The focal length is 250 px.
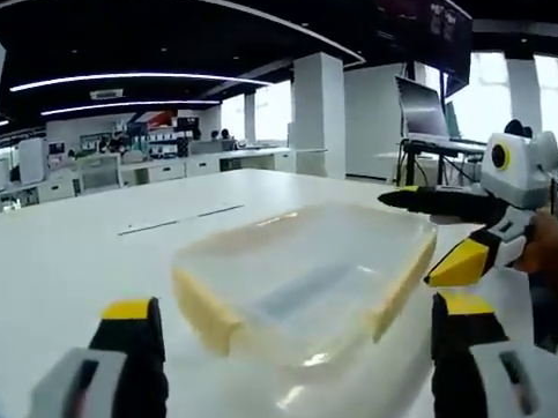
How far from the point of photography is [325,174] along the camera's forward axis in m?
4.360

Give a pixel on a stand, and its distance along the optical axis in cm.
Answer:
(413,147), 72.9 cm

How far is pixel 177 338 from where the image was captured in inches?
6.94

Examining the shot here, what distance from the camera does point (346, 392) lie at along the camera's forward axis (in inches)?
4.86

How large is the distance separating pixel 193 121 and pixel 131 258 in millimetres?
5359

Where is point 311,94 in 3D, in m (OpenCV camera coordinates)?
(0.590, -2.145, 4.187)

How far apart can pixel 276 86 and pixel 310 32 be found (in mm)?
2314

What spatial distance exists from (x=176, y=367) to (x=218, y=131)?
6.204 meters

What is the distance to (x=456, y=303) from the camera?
78 mm

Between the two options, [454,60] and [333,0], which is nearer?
[454,60]

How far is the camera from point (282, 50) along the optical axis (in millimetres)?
3888

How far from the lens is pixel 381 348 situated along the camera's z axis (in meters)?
0.157

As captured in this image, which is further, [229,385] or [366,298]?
[366,298]

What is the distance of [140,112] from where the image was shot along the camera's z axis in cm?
545.5

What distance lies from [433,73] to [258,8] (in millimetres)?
3323

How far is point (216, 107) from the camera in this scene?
5.722 m

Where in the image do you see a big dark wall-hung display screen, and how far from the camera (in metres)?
[418, 16], 0.566 metres

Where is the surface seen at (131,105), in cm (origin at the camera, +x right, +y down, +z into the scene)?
(-402.3, -263.2, 523.0)

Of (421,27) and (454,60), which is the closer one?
(421,27)
